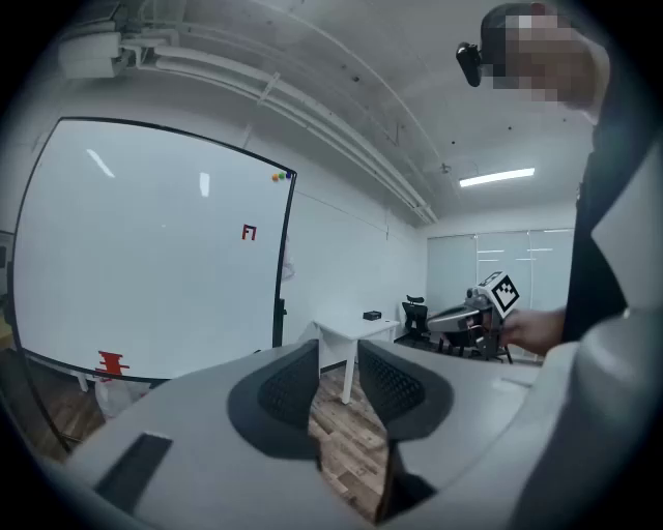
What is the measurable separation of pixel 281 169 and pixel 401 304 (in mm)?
3139

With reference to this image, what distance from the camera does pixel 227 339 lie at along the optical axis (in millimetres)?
480

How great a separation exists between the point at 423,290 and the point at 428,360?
3.98m

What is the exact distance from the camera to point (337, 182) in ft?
6.81

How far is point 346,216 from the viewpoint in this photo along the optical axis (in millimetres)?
2149

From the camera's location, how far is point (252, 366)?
0.07 meters

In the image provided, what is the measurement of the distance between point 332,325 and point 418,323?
2.08 metres

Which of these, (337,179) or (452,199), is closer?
(337,179)

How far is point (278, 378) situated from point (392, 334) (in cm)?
206.8

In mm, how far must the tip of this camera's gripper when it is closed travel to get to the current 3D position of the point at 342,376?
2166

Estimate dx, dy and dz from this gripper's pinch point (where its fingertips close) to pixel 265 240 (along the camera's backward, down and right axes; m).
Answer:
(-0.481, -0.145, -0.278)

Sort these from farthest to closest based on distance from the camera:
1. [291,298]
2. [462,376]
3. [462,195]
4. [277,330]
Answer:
[462,195]
[291,298]
[277,330]
[462,376]

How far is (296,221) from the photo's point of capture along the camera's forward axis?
1673 mm

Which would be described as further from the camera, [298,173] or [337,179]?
[337,179]

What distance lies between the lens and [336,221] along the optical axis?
6.650 feet

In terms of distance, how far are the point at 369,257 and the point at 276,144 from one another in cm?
201.6

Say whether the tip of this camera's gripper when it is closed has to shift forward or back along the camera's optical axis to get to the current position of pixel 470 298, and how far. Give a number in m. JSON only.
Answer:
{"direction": "forward", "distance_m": 0.161}

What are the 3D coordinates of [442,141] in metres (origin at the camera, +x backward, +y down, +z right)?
(-1.858, -2.011, 1.788)

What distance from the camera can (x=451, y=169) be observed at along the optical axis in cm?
173.2

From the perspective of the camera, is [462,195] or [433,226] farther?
[433,226]

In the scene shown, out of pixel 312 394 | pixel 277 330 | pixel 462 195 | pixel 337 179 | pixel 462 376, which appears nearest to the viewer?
pixel 462 376

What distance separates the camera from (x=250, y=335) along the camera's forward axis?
0.54 metres

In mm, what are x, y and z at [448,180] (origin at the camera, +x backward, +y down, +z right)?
(-2705, -1799, 2470)

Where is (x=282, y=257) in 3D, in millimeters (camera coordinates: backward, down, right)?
(-636, -27, -215)

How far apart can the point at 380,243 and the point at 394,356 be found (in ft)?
8.84

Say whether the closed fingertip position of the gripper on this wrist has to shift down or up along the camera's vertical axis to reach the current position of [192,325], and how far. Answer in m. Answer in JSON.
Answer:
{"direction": "down", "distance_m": 0.158}

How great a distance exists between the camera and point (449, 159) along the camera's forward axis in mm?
2032
